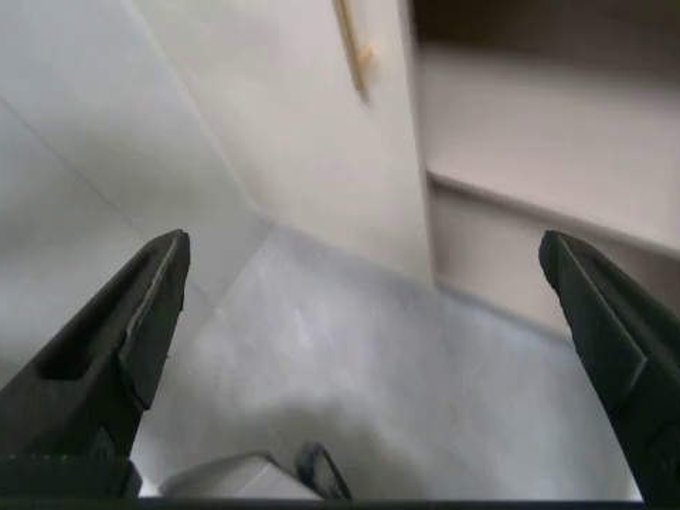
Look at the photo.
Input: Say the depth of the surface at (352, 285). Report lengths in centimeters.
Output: 101.4 centimeters
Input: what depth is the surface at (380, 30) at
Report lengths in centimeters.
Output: 38.5 centimeters
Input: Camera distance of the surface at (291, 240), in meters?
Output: 1.099 meters
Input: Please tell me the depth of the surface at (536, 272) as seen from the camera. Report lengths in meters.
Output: 0.783 meters
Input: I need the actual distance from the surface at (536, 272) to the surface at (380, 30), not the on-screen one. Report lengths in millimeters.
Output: 542 millimeters
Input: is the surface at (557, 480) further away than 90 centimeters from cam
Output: no
